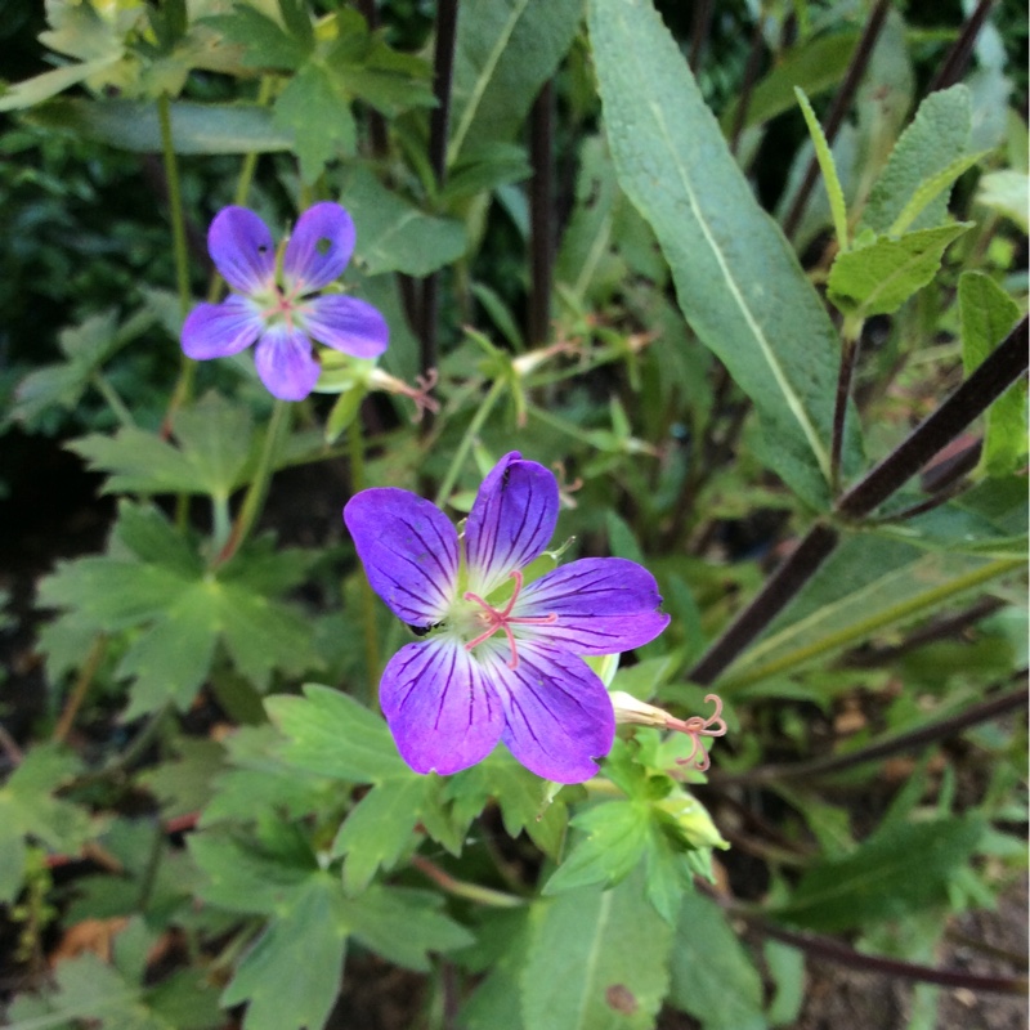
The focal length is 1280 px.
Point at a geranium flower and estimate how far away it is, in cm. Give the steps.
Position in the image: (498, 627)
Edges: (406, 491), (583, 779)
Span in pixels = sqrt((583 - 406)^2 + (779 - 491)^2) = 338 px
True span ≈ 3.5 cm
Distance from the camera = focal length * true span / span in pixels = 1280 * 3.5 / 338 = 13.3 cm
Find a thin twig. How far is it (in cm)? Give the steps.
Position in the image: (883, 963)
Edges: (734, 914), (1025, 992)
Span in pixels = sqrt((1025 - 734)^2 + (992 - 914)^2) = 301 px
True span ≈ 4.6 cm
Distance from the camera = focal length * true span / span in pixels = 1280 * 4.6 / 301 = 19.6 cm
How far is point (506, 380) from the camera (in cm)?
17.9
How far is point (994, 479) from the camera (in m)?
0.15
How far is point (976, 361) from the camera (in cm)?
14.6
